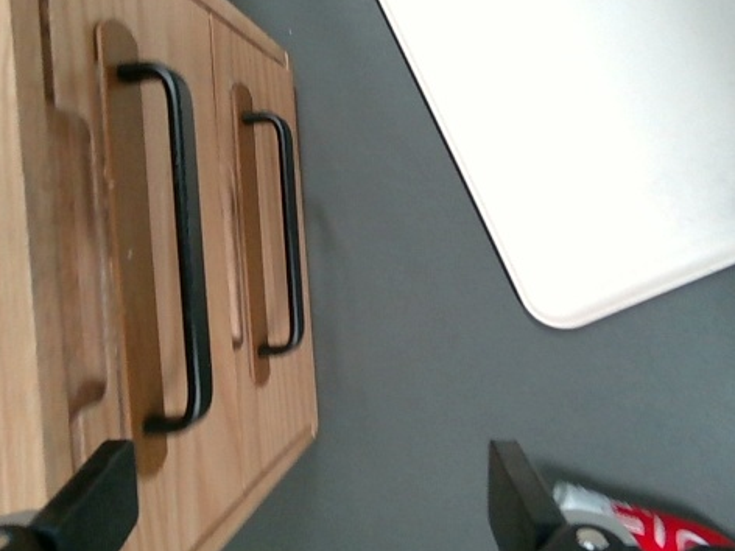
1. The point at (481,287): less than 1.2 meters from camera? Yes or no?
Yes
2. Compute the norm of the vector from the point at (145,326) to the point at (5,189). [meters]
Approximately 0.090 meters.
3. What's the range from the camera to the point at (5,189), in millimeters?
The point at (5,189) sits about 210 millimeters away.
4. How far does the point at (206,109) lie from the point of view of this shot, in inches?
It's roughly 14.0 inches from the lens.
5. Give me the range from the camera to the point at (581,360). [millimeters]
About 507 millimeters.
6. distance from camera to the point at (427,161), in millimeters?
It's about 513 millimeters away.
